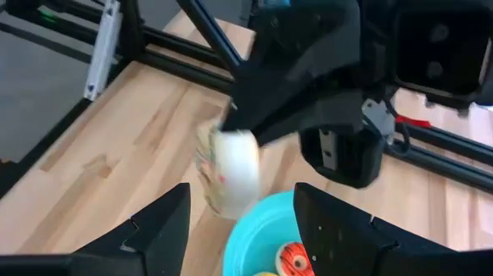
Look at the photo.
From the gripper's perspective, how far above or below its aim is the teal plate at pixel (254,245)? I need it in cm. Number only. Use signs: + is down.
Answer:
+16.3
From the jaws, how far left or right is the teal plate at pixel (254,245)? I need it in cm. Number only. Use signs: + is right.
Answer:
+2.8
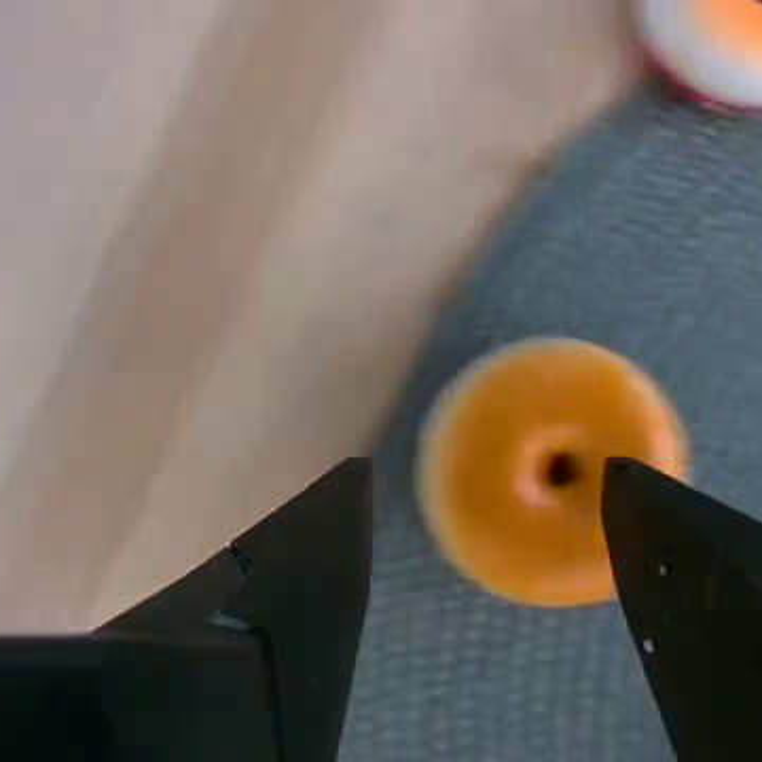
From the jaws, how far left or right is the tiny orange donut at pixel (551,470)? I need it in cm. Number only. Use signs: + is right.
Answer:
+1.1
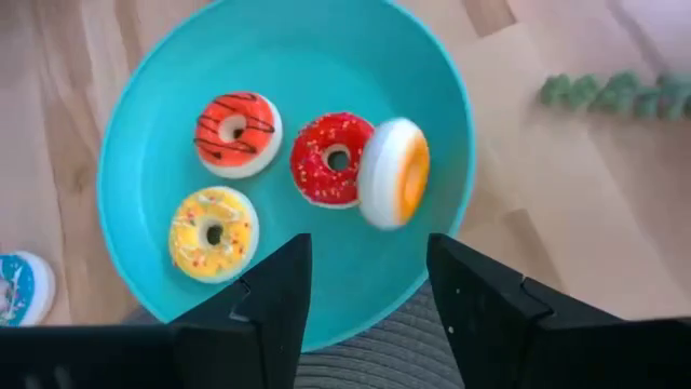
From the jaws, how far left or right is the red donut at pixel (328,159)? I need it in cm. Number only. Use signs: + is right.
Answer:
-1.8
